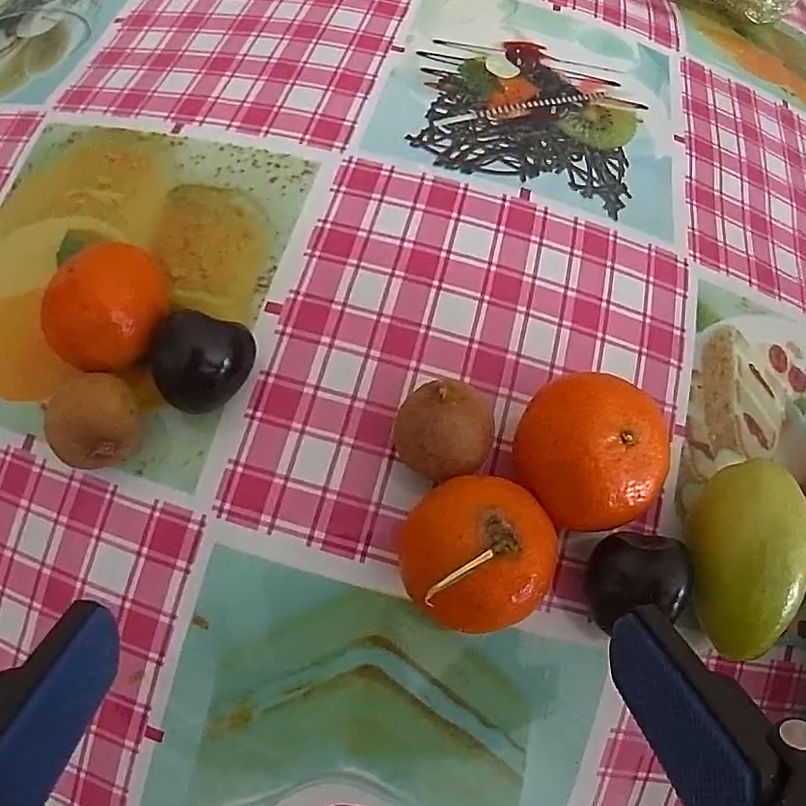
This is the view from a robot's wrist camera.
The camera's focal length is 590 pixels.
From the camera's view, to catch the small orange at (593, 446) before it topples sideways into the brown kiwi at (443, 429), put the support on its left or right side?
Left
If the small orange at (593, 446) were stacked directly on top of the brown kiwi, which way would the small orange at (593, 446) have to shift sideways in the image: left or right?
Left
